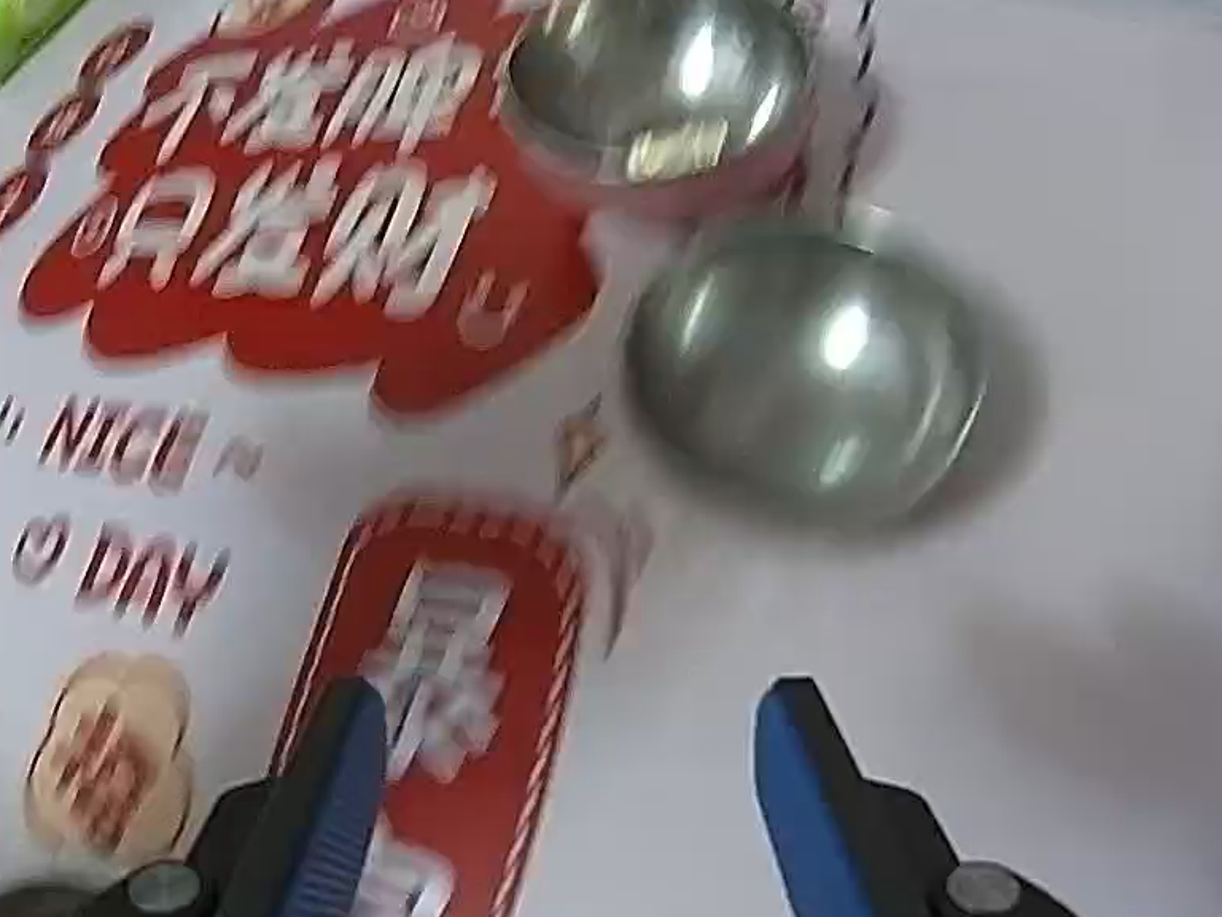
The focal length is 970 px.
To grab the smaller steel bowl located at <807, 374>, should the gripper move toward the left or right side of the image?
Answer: Right.
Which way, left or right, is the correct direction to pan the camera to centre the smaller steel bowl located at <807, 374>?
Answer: Right.
